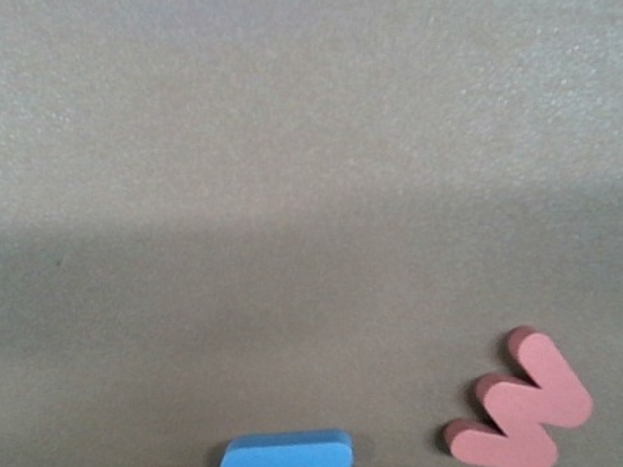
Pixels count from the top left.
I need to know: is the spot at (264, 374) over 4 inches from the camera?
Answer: Yes.
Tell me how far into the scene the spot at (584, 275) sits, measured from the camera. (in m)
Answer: 0.147 meters.
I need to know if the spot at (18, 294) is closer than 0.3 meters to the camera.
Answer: Yes.
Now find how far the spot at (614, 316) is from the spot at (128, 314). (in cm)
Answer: 11.8 centimeters.
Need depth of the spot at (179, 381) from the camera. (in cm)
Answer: 14.8 centimeters.
